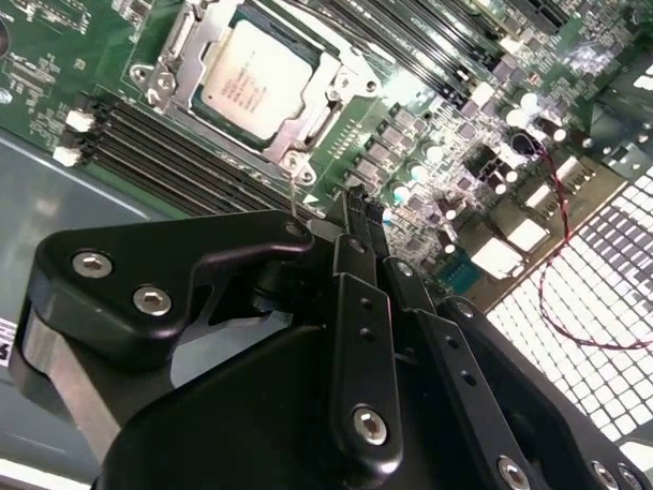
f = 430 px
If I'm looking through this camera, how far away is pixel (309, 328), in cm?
9.0 cm.
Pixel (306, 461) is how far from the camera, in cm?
6.2 cm.
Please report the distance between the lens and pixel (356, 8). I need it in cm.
18.4 cm.
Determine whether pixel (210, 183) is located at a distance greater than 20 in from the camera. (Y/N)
N.
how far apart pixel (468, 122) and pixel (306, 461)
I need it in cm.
19.2 cm.
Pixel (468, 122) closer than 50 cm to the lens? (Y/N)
Y.
